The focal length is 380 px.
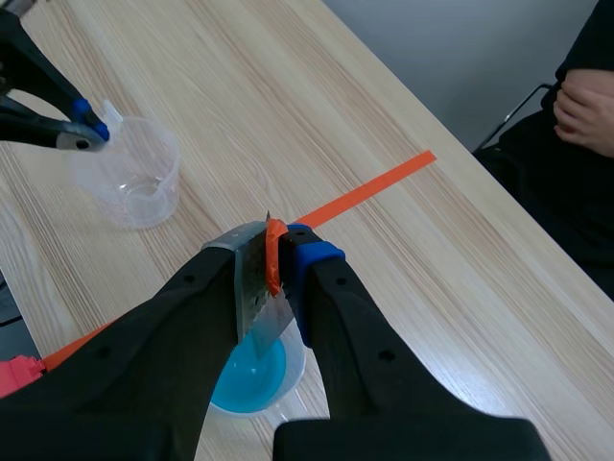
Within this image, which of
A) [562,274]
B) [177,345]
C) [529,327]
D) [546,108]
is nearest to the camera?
[177,345]

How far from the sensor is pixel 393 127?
0.570 metres

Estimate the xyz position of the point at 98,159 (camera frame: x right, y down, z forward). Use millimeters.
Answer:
(-213, -68, 369)

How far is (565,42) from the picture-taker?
85.2 cm

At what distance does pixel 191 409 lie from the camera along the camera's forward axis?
8.3 centimetres

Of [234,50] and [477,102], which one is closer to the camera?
[234,50]

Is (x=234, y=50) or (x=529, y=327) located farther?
(x=234, y=50)

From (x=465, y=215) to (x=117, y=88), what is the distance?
49.8 centimetres

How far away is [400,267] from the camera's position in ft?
1.510

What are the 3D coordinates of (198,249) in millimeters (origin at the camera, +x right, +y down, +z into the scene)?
(-126, 23, 412)

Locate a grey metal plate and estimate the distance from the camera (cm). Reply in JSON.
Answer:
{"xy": [253, 289], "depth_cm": 11.5}

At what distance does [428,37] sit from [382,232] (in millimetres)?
683

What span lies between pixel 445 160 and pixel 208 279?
0.537 m

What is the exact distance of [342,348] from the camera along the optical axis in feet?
0.238

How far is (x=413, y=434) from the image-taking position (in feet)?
0.142

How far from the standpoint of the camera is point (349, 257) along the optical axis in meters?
0.451

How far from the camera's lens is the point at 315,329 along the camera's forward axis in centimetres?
9.8

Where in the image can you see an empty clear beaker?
(132, 174)

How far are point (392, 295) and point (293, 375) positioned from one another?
6.10 inches
